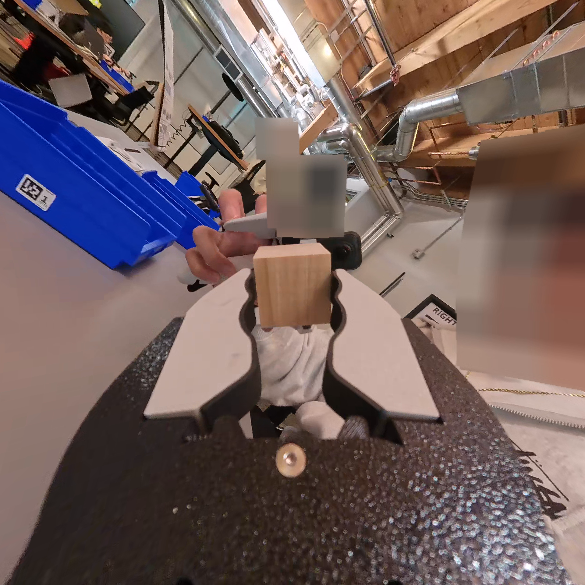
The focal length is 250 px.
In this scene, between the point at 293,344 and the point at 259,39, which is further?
the point at 259,39

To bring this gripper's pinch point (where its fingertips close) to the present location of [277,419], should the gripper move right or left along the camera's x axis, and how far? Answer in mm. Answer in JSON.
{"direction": "left", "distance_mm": 35}

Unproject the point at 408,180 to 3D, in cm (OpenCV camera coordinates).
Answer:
(166.4, -161.1, 352.2)

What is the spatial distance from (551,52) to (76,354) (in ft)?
7.807

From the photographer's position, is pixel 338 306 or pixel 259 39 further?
pixel 259 39

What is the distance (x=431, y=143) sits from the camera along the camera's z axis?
3.487m

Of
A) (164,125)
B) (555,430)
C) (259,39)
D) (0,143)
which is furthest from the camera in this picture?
(259,39)

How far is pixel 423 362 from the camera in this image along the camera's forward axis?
2.93 inches

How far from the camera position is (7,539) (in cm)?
14.4

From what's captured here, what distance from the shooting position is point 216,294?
104 millimetres

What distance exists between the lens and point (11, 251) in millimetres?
284

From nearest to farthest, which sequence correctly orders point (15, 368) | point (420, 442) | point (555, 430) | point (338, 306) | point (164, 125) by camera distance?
1. point (420, 442)
2. point (338, 306)
3. point (15, 368)
4. point (555, 430)
5. point (164, 125)

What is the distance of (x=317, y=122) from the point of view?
11.996 feet

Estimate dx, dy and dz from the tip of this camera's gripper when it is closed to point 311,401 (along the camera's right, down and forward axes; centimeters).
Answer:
(3.5, 20.4, 29.3)

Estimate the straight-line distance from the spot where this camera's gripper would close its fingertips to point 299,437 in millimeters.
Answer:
350

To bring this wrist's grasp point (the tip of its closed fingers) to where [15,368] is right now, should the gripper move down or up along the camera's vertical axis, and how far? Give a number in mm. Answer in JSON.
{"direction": "down", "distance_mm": 75}

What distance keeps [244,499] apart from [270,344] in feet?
1.194

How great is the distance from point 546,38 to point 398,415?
2.516 metres

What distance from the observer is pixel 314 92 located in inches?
136.65

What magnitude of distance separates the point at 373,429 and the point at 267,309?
3.19 inches

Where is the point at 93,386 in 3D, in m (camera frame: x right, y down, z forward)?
(-0.197, 0.093, 0.243)

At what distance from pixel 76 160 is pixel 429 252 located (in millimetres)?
3696

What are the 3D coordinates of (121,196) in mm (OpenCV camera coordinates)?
(-364, -203, 521)

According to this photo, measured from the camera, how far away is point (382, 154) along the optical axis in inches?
134.01

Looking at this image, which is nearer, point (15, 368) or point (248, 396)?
point (248, 396)

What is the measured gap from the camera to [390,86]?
328.3 centimetres

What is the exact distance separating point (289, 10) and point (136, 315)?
385.7 centimetres
